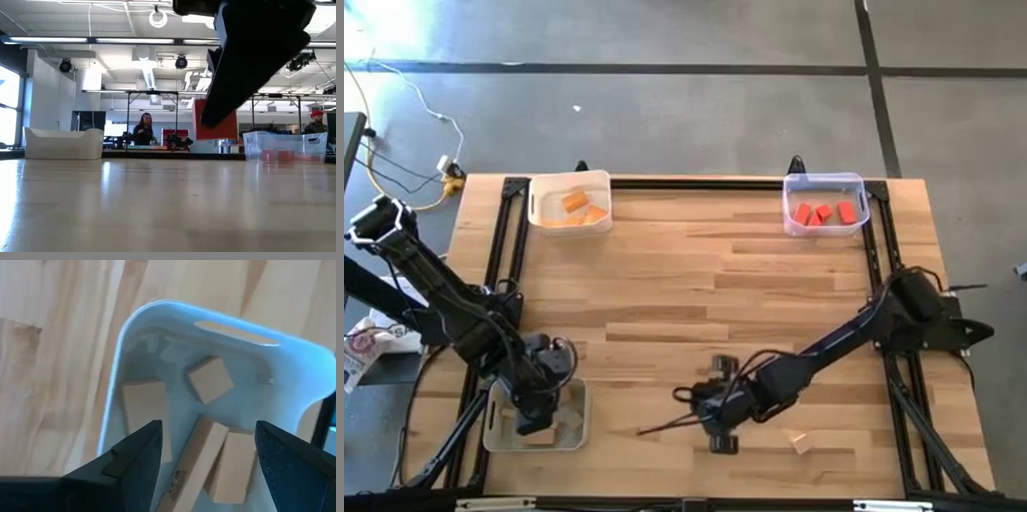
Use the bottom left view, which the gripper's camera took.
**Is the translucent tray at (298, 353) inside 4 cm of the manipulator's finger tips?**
no

